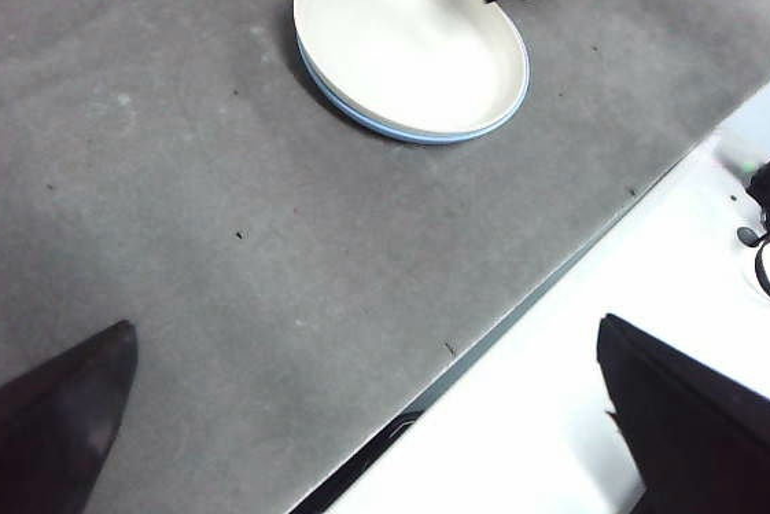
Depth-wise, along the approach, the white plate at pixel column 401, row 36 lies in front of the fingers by 44.3 cm.
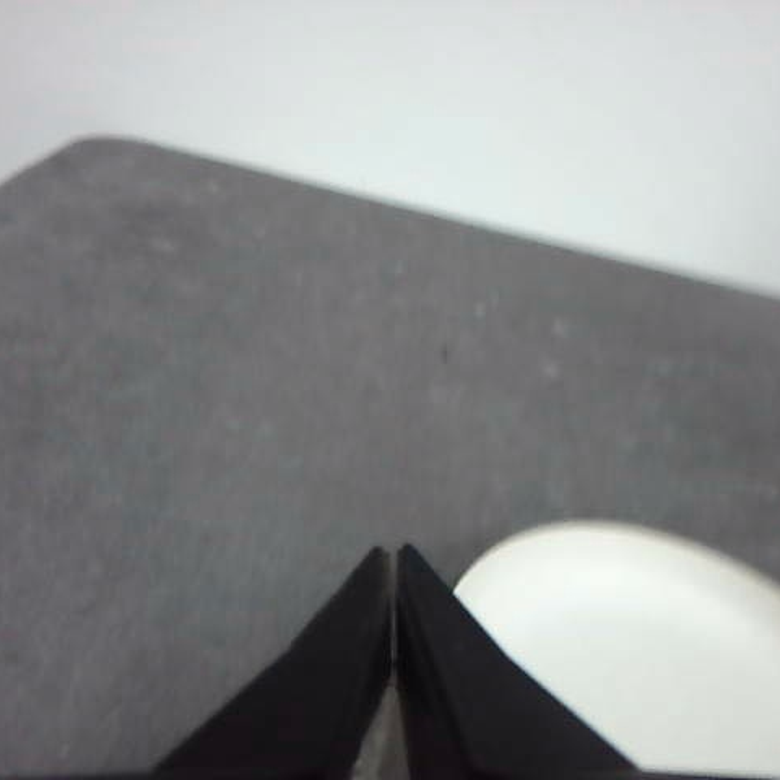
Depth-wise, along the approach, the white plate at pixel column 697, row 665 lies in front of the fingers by 15.5 cm.
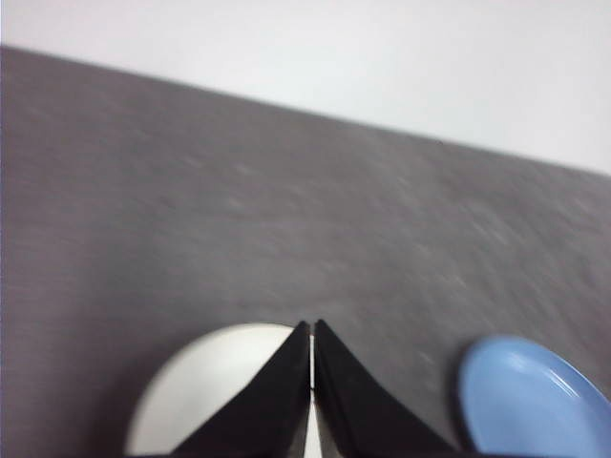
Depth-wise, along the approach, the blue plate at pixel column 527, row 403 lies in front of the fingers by 26.1 cm.
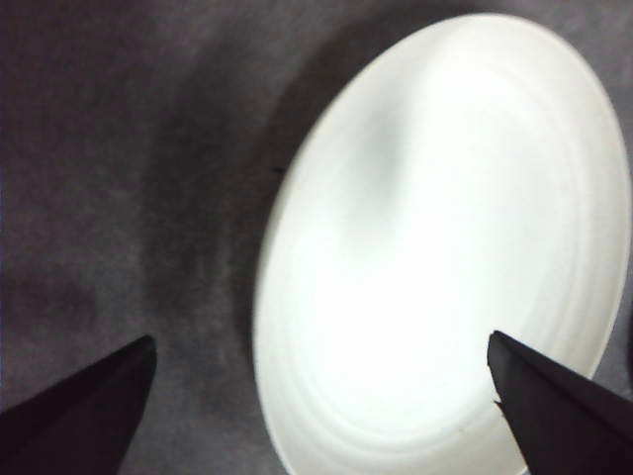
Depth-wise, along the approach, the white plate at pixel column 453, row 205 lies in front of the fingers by 8.9 cm.
